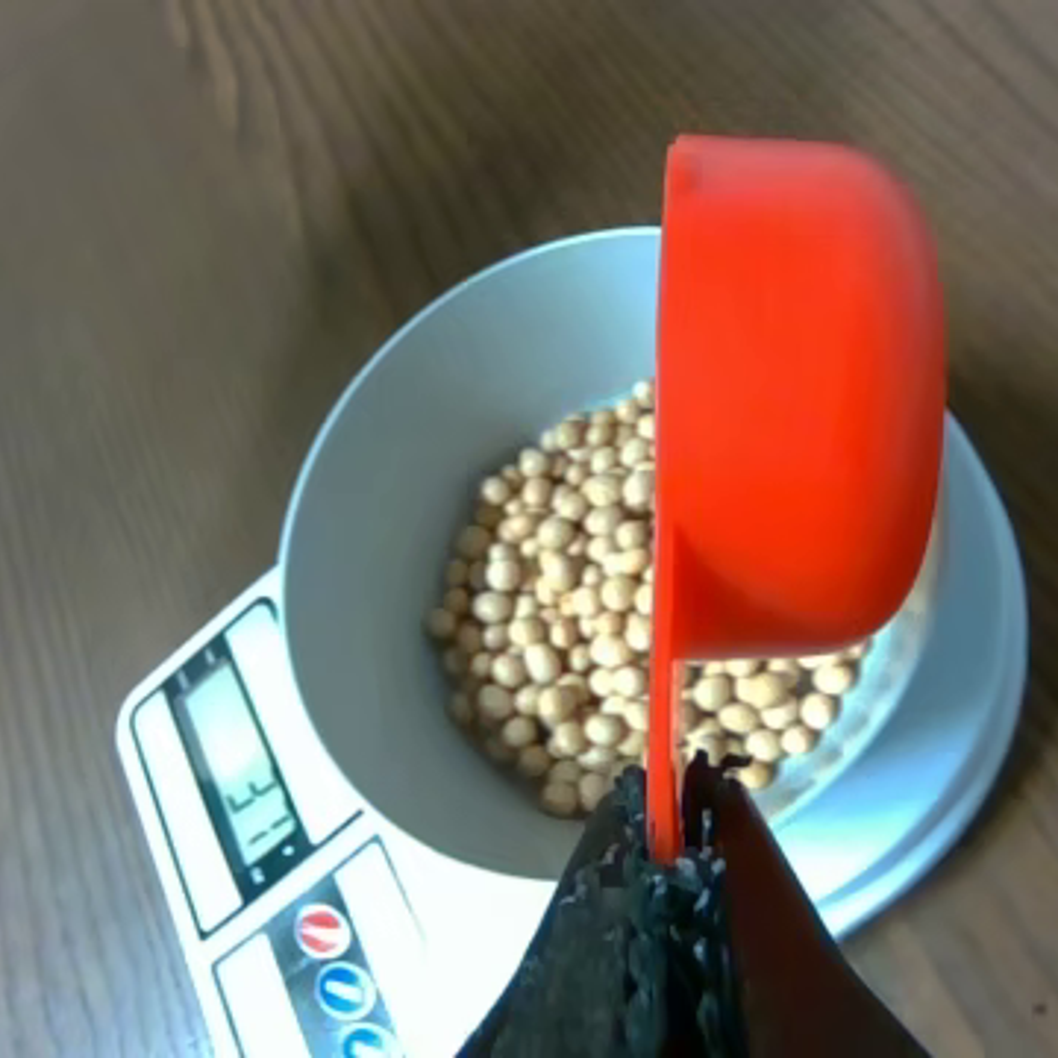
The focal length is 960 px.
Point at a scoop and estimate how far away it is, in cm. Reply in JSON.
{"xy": [803, 365], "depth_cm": 9.3}
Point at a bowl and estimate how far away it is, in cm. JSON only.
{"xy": [527, 348], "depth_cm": 19.9}
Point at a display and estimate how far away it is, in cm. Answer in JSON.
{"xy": [254, 803], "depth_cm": 23.6}
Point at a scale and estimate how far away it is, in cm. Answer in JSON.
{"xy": [351, 938], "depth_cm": 21.5}
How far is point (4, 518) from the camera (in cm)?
32.2
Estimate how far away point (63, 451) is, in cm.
32.6
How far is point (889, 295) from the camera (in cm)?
9.7
